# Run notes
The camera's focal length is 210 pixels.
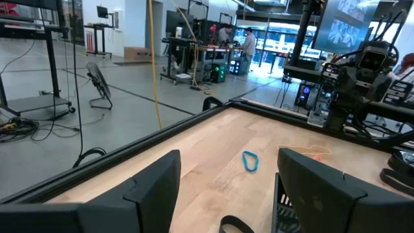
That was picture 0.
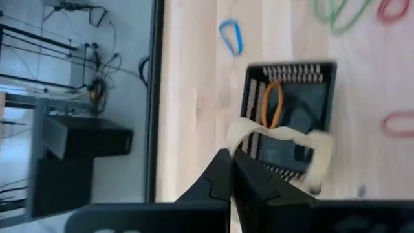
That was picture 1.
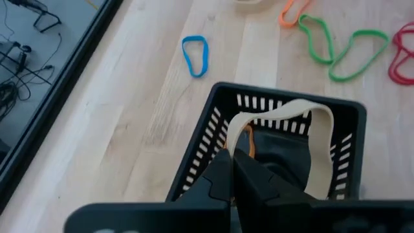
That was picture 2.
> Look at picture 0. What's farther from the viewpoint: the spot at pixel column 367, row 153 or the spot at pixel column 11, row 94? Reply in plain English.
Of the spot at pixel column 367, row 153 and the spot at pixel column 11, row 94, the one farther from the camera is the spot at pixel column 11, row 94.
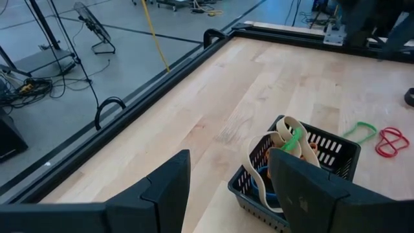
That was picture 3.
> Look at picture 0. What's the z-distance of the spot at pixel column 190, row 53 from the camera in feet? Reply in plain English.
The camera sees the spot at pixel column 190, row 53 at a depth of 15.2 feet.
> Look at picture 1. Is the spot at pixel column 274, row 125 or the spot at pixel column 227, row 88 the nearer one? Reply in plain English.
Of the spot at pixel column 274, row 125 and the spot at pixel column 227, row 88, the camera is closer to the spot at pixel column 274, row 125.
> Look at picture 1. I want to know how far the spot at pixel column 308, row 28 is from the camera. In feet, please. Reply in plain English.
The distance from the camera to the spot at pixel column 308, row 28 comes out to 1.0 feet.
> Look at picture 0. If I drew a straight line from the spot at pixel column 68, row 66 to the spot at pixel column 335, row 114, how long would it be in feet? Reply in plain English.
Straight-line distance, the spot at pixel column 68, row 66 to the spot at pixel column 335, row 114: 14.5 feet.
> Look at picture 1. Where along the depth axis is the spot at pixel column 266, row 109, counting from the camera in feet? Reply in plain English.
The spot at pixel column 266, row 109 lies at roughly 1.0 feet from the camera.
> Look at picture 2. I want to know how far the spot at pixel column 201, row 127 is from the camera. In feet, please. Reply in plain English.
The distance from the camera to the spot at pixel column 201, row 127 comes out to 0.5 feet.
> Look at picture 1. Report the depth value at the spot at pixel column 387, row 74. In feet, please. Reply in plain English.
In camera coordinates, the spot at pixel column 387, row 74 has a depth of 0.8 feet.
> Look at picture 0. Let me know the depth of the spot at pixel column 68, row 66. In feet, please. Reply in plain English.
Relative to the camera, the spot at pixel column 68, row 66 sits at a depth of 12.5 feet.
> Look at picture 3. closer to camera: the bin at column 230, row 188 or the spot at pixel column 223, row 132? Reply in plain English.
Looking at the bin at column 230, row 188 and the spot at pixel column 223, row 132, what sits nearer the lens is the bin at column 230, row 188.
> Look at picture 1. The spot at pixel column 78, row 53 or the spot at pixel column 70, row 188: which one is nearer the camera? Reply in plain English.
Comparing the spot at pixel column 78, row 53 and the spot at pixel column 70, row 188, the smaller distance from the camera belongs to the spot at pixel column 70, row 188.
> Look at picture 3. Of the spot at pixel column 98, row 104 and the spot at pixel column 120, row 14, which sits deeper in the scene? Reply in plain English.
Looking at the spot at pixel column 98, row 104 and the spot at pixel column 120, row 14, the one further back is the spot at pixel column 120, row 14.
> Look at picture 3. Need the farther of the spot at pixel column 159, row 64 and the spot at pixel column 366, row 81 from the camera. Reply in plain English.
When the spot at pixel column 159, row 64 and the spot at pixel column 366, row 81 are compared by camera distance, the farther is the spot at pixel column 159, row 64.
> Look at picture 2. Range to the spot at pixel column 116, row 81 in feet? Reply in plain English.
Relative to the camera, the spot at pixel column 116, row 81 sits at a depth of 1.0 feet.
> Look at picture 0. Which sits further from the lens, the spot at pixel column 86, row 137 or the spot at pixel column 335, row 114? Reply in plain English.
Of the spot at pixel column 335, row 114 and the spot at pixel column 86, row 137, the one sitting further away is the spot at pixel column 86, row 137.
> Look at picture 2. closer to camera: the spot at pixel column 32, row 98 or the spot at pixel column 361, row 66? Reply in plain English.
From the camera's viewpoint, the closer of the spot at pixel column 32, row 98 and the spot at pixel column 361, row 66 is the spot at pixel column 361, row 66.
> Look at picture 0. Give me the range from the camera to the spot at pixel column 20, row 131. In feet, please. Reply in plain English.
Judging by eye, the spot at pixel column 20, row 131 is 6.3 feet from the camera.
